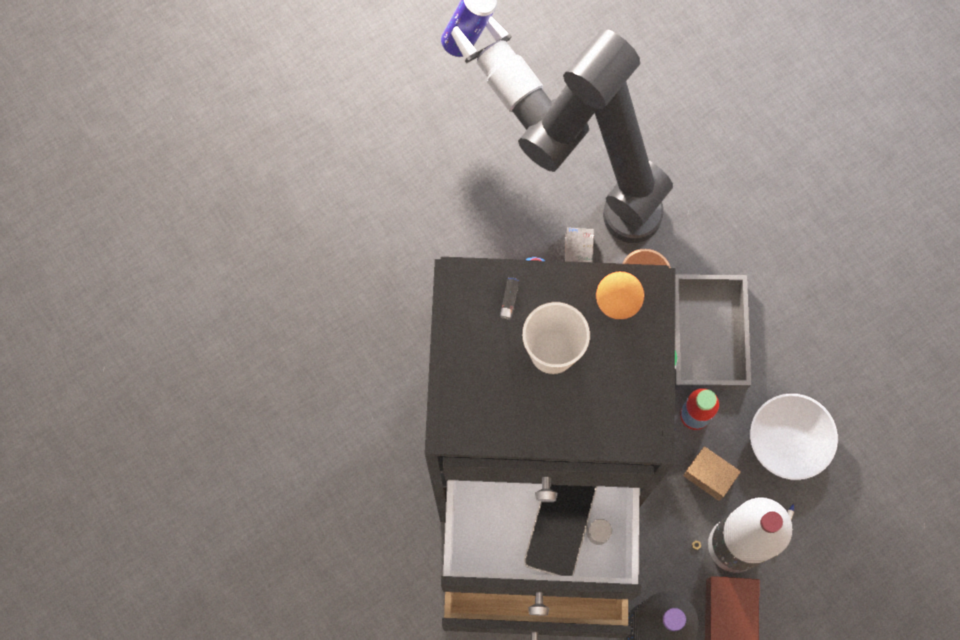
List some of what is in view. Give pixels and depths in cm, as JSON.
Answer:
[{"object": "bottle", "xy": [750, 535], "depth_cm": 207.1}]

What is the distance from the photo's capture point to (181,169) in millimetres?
2500

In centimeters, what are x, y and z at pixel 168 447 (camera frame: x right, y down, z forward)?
(-51.5, 21.1, 237.2)

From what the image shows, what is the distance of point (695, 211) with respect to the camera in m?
2.478

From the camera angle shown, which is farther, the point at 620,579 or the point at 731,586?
the point at 731,586

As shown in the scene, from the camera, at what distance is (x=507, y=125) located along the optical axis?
2.520 m

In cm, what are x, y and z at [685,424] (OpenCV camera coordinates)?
(34.0, 17.3, 237.3)

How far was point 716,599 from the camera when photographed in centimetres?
224.8

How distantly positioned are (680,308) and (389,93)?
2.092 feet

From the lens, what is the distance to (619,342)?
174.2 cm

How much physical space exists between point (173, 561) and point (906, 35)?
156.6 cm

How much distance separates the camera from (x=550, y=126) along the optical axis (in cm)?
217.9

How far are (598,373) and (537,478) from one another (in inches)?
6.22

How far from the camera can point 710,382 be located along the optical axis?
2.358 metres

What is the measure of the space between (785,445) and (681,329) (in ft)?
0.845

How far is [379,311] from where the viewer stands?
2.433 metres

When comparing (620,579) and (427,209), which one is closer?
(620,579)

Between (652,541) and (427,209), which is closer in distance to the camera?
(652,541)
